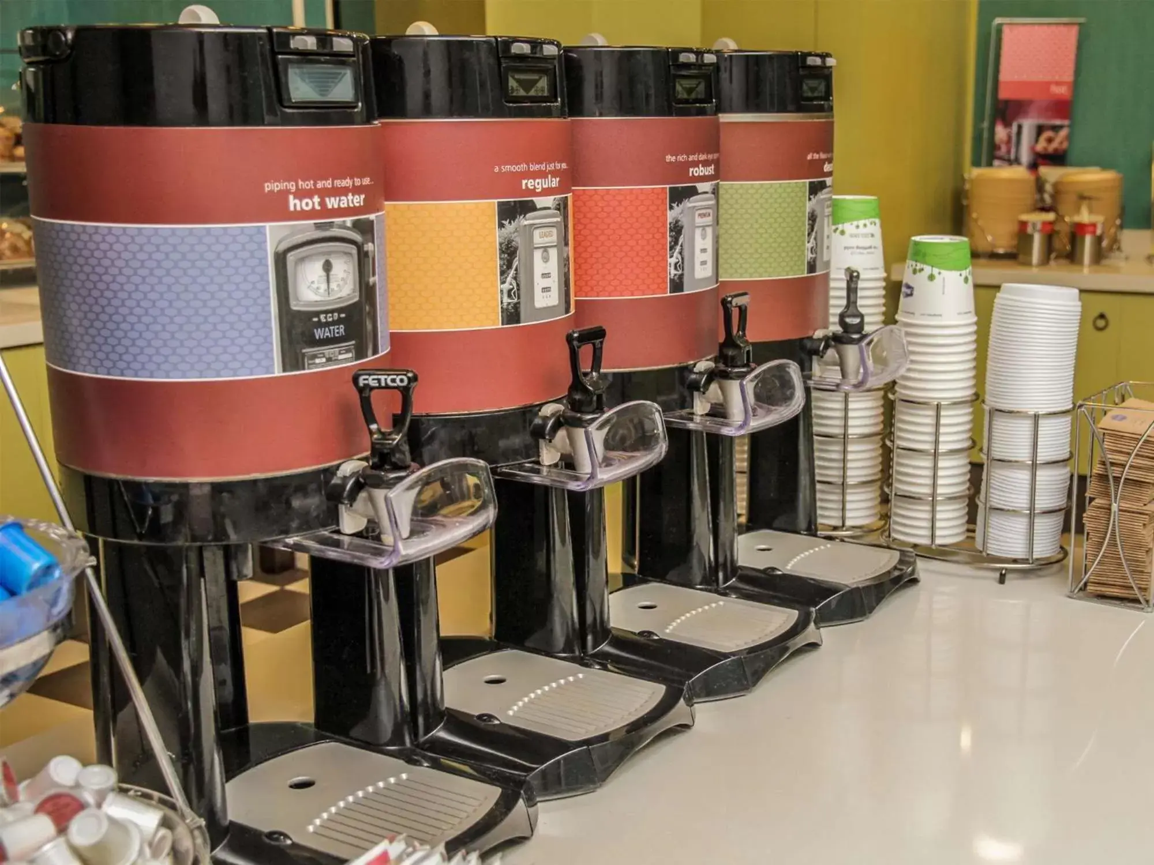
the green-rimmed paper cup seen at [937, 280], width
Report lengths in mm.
approx. 88 millimetres
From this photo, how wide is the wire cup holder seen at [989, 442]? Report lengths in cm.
approx. 20 centimetres
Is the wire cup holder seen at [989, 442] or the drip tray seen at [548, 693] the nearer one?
the drip tray
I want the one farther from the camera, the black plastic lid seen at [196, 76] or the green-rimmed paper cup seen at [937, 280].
the green-rimmed paper cup
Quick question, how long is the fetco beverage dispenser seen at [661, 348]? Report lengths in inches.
approx. 22 inches
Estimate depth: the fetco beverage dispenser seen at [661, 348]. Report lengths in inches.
approx. 70 inches
